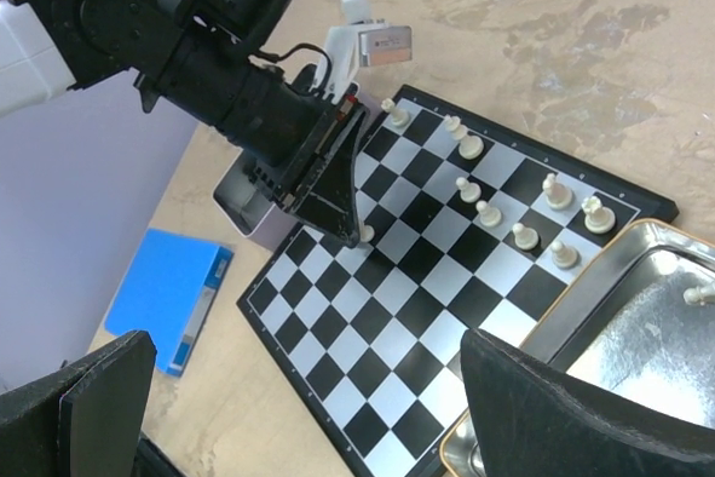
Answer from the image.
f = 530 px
In the pointing direction, the distance still to close between the jaws and the metal tray at (676, 355) is 3.0 inches.
To bring the tool in line with the metal tray at (676, 355), nudge it right.
To be level with the white pawn at (470, 189), the gripper must still advance 9.3 inches.
Relative to the gripper, the white pawn at (470, 189) is on the right.
